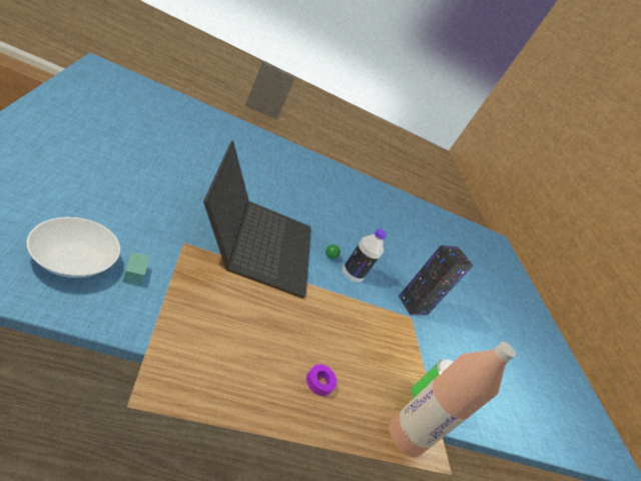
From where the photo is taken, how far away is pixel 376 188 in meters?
1.739

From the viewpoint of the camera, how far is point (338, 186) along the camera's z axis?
160.1cm

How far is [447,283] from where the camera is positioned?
45.76 inches

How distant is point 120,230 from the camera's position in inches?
38.02

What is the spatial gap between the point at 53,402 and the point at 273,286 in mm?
938

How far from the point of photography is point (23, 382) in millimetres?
1420

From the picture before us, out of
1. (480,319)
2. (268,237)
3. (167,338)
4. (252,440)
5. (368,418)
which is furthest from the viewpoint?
(252,440)

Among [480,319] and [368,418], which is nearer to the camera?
[368,418]

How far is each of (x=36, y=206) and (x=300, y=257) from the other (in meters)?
0.610

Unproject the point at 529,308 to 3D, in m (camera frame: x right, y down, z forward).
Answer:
(0.757, 0.245, 1.581)

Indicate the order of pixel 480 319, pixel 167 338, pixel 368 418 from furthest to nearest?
pixel 480 319 → pixel 368 418 → pixel 167 338

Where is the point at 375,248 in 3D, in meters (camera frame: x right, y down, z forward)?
(0.145, 0.020, 1.156)

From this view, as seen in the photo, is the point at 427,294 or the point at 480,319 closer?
the point at 427,294

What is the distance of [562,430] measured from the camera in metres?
1.152

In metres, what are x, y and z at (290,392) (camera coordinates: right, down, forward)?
(-0.058, 0.298, 0.857)

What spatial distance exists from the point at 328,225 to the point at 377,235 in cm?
25.6

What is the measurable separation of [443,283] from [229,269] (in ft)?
1.820

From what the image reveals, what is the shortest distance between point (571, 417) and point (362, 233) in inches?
31.11

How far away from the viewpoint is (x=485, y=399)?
0.753 m

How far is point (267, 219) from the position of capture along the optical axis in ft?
4.021

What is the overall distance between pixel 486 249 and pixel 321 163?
76.5 cm

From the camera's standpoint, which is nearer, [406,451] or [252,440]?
[406,451]

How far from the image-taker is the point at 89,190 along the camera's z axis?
1013 millimetres
